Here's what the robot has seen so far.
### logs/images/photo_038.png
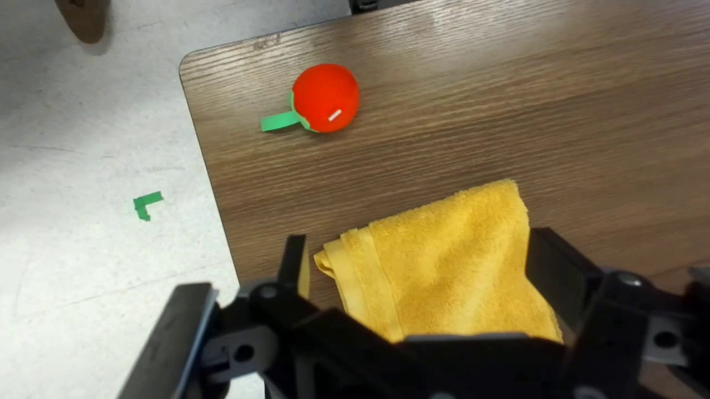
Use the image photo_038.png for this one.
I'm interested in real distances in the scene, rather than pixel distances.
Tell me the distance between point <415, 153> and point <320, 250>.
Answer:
0.117 m
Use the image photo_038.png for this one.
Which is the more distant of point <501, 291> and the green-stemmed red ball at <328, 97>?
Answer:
point <501, 291>
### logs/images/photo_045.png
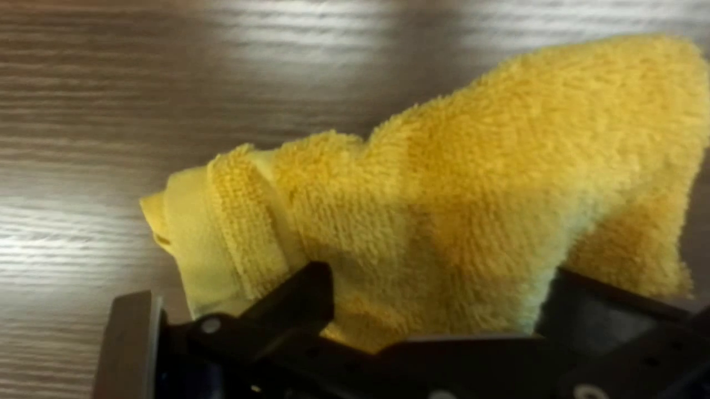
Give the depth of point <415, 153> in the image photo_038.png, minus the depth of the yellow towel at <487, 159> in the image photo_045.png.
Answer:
0.238 m
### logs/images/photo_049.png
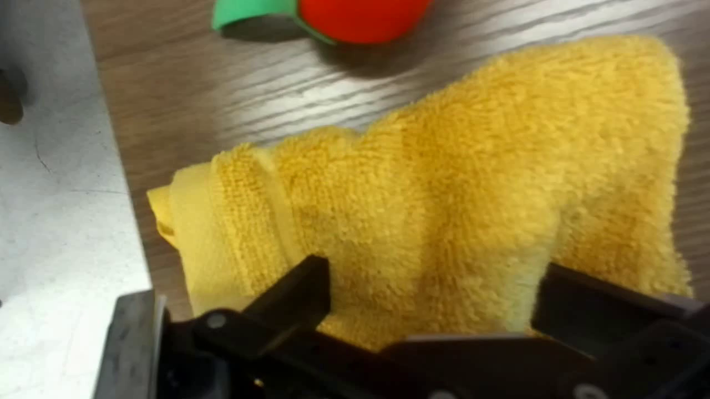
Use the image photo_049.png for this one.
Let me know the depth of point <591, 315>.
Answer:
0.111 m
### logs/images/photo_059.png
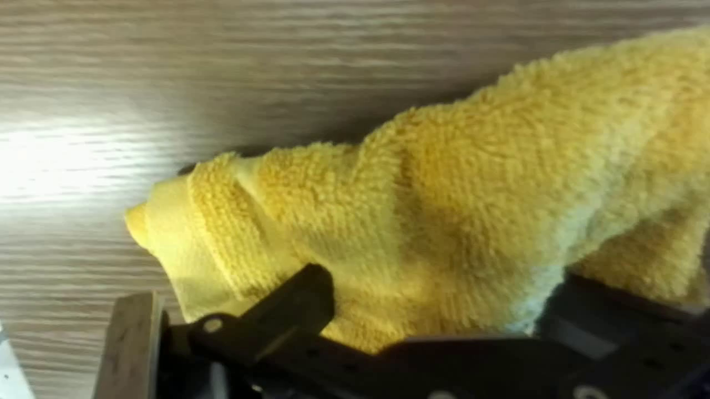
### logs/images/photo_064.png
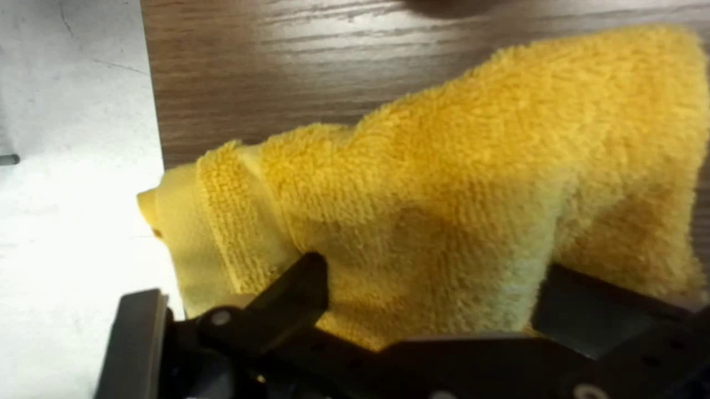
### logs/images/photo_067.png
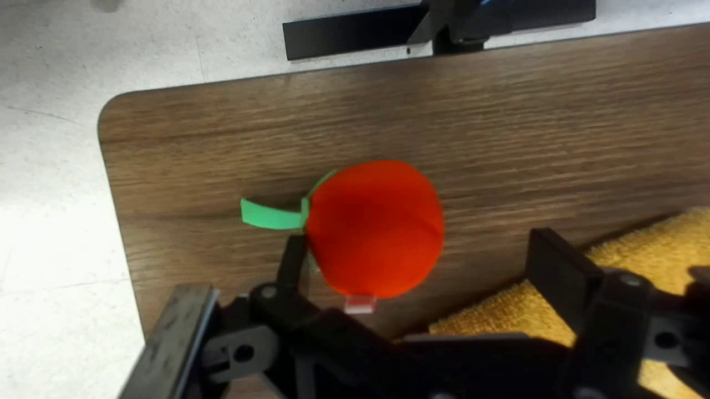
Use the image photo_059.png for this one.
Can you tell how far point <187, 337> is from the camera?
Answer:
0.096 m
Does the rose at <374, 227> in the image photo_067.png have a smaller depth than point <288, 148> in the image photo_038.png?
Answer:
yep
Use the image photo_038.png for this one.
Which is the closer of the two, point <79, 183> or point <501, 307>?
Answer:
point <501, 307>
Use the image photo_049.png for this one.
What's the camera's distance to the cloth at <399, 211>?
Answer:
0.120 m
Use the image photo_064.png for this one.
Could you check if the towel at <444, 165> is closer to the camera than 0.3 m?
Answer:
yep
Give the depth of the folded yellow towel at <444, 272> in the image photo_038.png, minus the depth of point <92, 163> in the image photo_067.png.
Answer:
-0.524 m
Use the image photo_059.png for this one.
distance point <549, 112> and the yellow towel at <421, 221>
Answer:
0.044 m
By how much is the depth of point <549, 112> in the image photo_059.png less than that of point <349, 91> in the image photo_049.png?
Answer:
0.048 m
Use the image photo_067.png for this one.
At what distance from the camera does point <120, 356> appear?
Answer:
0.964 m
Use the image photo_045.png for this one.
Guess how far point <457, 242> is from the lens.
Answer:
0.119 m
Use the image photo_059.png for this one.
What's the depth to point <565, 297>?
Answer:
0.117 m
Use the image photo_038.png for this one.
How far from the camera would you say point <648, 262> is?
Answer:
0.373 m
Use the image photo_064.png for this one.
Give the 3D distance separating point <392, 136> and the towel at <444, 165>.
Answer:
0.017 m
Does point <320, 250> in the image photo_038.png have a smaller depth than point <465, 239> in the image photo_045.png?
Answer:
nope
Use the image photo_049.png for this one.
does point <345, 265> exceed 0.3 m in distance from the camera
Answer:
nope
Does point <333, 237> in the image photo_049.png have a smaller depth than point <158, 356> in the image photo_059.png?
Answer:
nope
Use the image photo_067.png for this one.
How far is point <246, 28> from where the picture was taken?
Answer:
0.807 m
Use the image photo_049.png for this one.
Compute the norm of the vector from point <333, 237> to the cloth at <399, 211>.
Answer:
0.023 m
